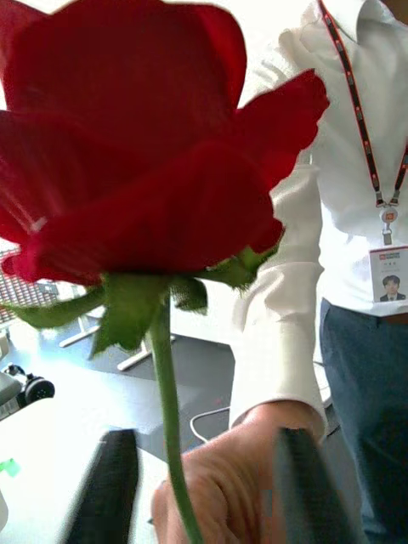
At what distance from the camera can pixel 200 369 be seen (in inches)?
95.17

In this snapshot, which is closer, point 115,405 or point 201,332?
point 115,405

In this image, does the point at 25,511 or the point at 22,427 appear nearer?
the point at 25,511

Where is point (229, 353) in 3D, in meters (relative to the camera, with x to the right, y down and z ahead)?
(0.231, 0.611, 2.553)

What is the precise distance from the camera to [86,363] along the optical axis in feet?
9.543

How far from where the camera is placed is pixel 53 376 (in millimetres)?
2770

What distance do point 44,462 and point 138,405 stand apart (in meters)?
1.474

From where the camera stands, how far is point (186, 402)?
2060mm

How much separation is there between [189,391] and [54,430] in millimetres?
1437

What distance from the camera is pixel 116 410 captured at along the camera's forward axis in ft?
6.958

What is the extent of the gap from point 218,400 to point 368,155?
5.693 feet

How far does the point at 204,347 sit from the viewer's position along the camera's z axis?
2.739 m

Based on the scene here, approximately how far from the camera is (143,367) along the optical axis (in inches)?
103.66

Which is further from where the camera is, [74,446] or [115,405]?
[115,405]

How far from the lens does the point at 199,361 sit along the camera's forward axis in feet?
8.311

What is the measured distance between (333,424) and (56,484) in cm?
142.3

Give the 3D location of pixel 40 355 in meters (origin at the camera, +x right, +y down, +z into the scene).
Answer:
(-1.563, 0.811, 3.260)
